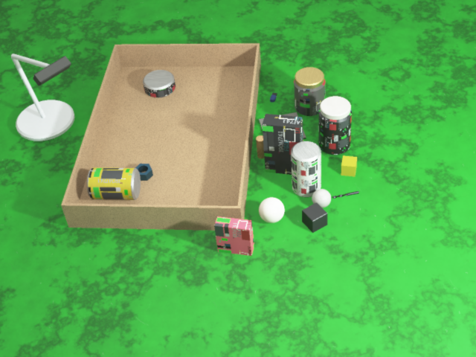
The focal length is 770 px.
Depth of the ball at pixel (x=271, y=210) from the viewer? 170 centimetres
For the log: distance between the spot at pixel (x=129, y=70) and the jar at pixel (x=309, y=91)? 55 centimetres
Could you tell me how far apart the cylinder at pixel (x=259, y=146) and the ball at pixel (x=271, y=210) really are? 22 centimetres
